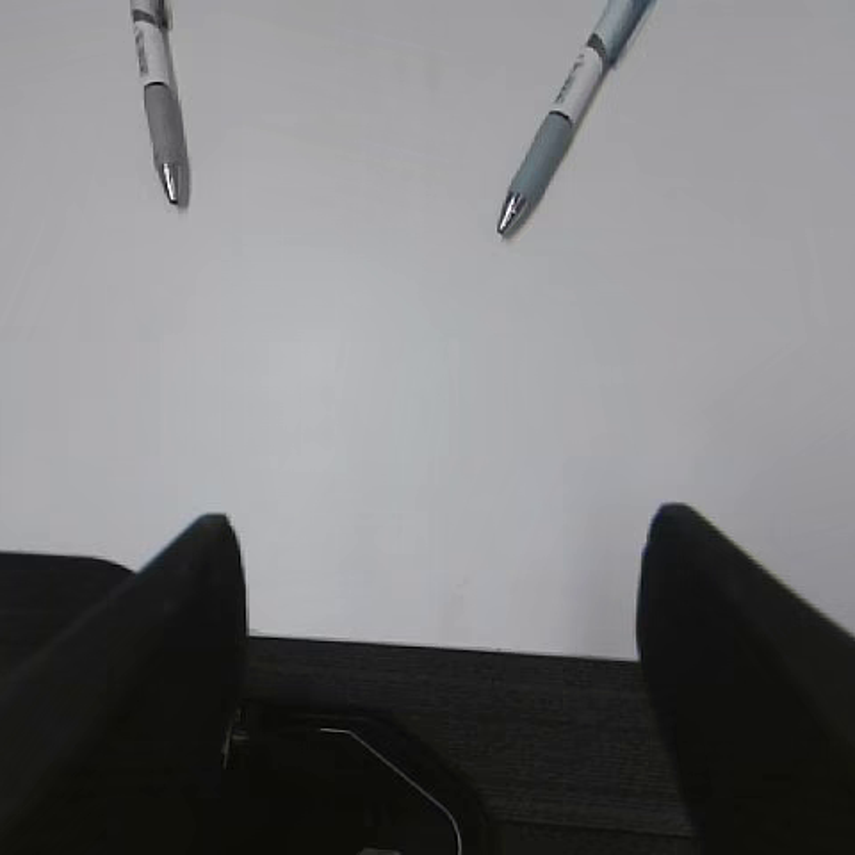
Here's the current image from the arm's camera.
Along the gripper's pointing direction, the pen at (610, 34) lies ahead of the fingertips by twenty-nine centimetres.
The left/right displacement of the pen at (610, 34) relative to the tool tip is seven centimetres to the right.
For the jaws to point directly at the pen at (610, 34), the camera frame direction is up.
